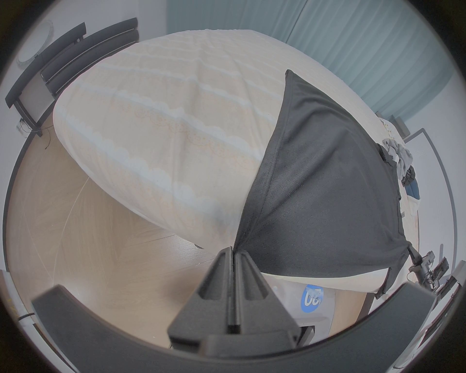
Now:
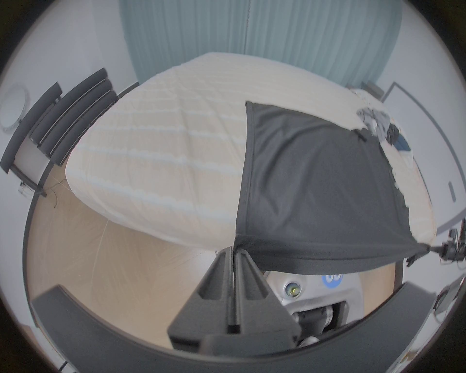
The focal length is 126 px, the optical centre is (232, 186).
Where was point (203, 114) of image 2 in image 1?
[224, 73]
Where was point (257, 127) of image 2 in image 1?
[289, 107]
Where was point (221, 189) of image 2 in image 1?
[220, 168]
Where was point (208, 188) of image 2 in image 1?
[201, 161]
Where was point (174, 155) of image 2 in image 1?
[169, 105]
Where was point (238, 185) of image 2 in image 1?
[246, 171]
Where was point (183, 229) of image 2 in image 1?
[150, 212]
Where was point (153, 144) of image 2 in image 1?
[149, 88]
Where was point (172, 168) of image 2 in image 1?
[160, 120]
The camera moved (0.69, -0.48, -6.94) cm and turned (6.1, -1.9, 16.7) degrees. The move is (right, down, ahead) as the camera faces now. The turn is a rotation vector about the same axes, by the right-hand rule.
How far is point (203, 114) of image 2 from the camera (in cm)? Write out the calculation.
Same point in image 1: (224, 73)
Lens distortion: too large to triangulate
Estimated depth ≈ 27.5 cm
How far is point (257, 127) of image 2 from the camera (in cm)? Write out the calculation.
Same point in image 1: (289, 107)
Lens distortion: too large to triangulate
Estimated depth ≈ 26.2 cm
